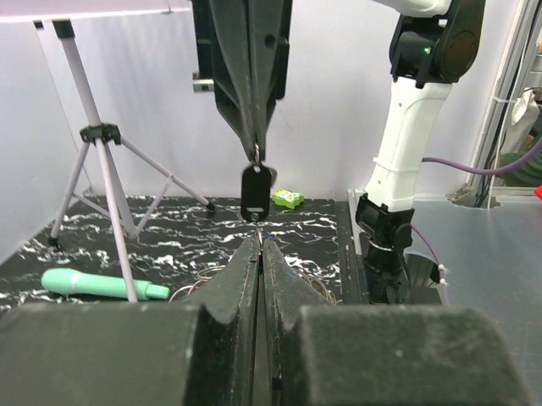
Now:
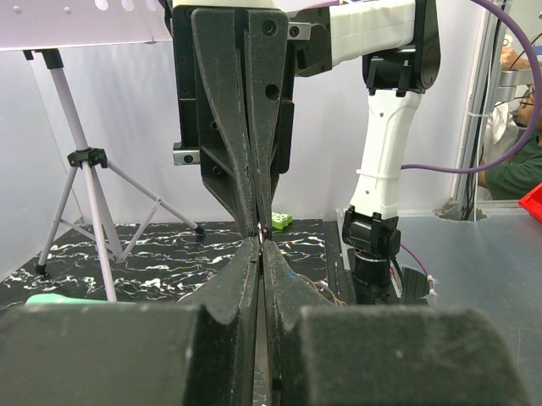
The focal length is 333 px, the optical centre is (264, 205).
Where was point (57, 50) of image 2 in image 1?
[69, 21]
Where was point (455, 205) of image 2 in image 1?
[469, 192]
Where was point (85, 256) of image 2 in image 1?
[97, 229]
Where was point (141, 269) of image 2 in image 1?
[153, 245]
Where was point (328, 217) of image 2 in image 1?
[339, 198]
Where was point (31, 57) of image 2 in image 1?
[41, 26]
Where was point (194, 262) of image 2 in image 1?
[205, 240]
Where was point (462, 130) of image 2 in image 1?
[486, 115]
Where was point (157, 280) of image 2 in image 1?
[170, 257]
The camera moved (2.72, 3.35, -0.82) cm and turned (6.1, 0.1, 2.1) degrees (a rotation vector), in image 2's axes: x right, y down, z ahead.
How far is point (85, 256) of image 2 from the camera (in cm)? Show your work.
Match in image 1: (97, 229)
Lens distortion: small
Without the rotation = (97, 229) rotated by (-6.1, -0.1, -2.1) degrees = (96, 271)
Parallax in y = 271 - 256 = 15 px
Pixels from centre = 271 - 205 = 66 px
Depth = (focal length * move down - pixels from centre * move ahead) / parallax = (333 * 3.35 - 66 * (-0.82)) / 15 = (1115.55 - (-54.12)) / 15 = 1169.67 / 15 = 78.0 cm
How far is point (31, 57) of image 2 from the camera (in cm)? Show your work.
Match in image 1: (41, 26)
Lens distortion: small
Without the rotation = (41, 26) rotated by (-6.1, -0.1, -2.1) degrees = (45, 77)
Parallax in y = 77 - 57 = 20 px
Pixels from centre = 77 - 205 = -128 px
Depth = (focal length * move down - pixels from centre * move ahead) / parallax = (333 * 3.35 - (-128) * (-0.82)) / 20 = (1115.55 - 104.96) / 20 = 1010.59 / 20 = 50.5 cm
